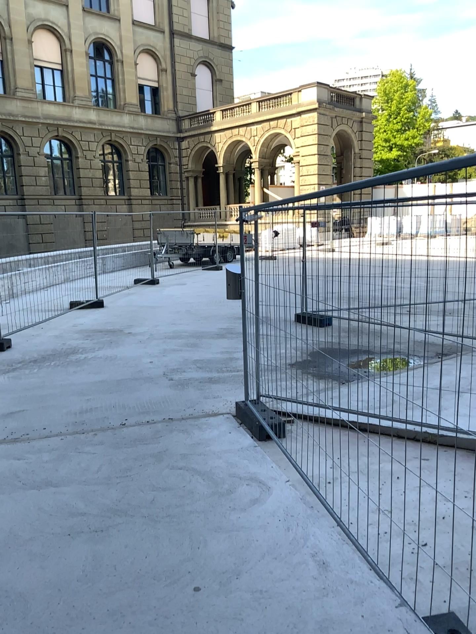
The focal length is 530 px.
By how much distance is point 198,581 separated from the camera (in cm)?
225

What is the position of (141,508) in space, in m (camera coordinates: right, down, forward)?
(-0.55, 1.13, 3.02)

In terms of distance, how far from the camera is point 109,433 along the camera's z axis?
4457 millimetres

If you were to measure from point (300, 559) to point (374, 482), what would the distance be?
4.38ft

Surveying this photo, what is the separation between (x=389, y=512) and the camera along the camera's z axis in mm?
3207

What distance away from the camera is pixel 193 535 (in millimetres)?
2664

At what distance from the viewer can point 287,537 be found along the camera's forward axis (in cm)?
260

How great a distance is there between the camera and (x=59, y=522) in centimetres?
288

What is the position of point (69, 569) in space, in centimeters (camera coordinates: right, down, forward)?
(-76, 118, 239)

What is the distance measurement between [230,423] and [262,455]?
876 millimetres

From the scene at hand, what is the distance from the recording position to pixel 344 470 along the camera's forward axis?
149 inches

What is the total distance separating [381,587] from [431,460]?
5.60 feet

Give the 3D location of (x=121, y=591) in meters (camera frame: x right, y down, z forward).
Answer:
(-0.48, 1.18, 2.20)

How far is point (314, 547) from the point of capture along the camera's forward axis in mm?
2504

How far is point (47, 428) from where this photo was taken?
4.65 metres
